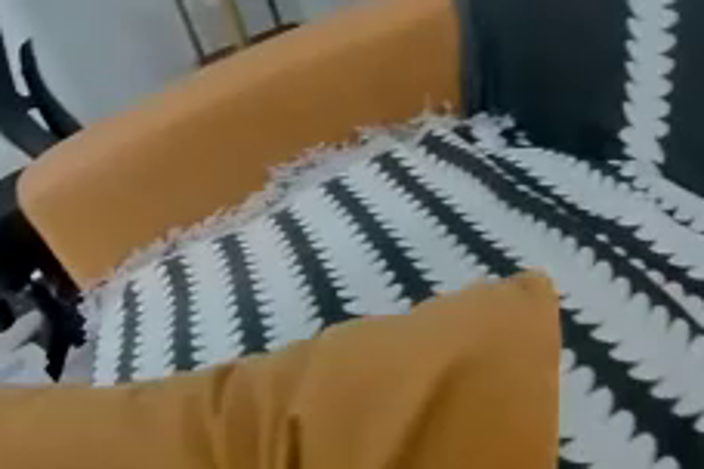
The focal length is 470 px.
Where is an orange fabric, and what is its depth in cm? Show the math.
Pixel: (159, 168)
Opposite edges: (217, 61), (268, 170)
Size in the image = sqrt((268 - 217)**2 + (170 - 61)**2) = 120 px
Real size ~ 13.3 cm
Distance = focal length * real size / size in the image = 470 * 13.3 / 120 = 52.1 cm
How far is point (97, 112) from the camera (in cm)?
117.1
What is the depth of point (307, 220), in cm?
46.8
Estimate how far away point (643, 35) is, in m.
0.302
